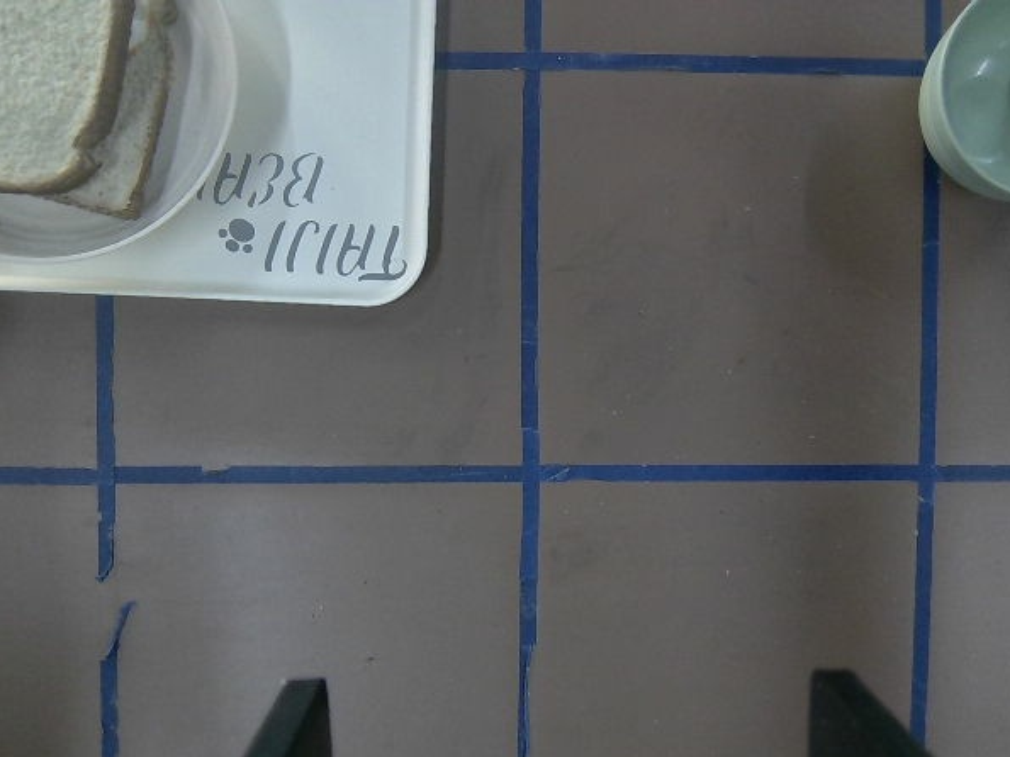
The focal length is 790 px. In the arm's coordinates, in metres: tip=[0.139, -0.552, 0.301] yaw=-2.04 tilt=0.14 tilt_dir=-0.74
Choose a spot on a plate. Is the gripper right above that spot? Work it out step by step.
Plate: pixel (11, 228)
Where the gripper would land: (509, 518)
Offset right in the picture: about -0.280 m
Offset up in the picture: about 0.173 m
Picture right, in the arm's axes = (cos(yaw), sin(yaw)) = (cos(-2.04), sin(-2.04)) = (-0.452, -0.892)
Picture up, in the arm's axes = (-sin(yaw), cos(yaw)) = (0.892, -0.452)
Move = offset right * picture right + offset up * picture up = -0.280 * (-0.452, -0.892) + 0.173 * (0.892, -0.452) = (0.281, 0.172) m
Target = tip + move = (0.139, -0.552) + (0.281, 0.172) = (0.420, -0.380) m
Distance to move = sqrt(0.281^2 + 0.172^2) = 0.329 m
Lined up (within 0.02 m)? 0.329 >= 0.02, so no
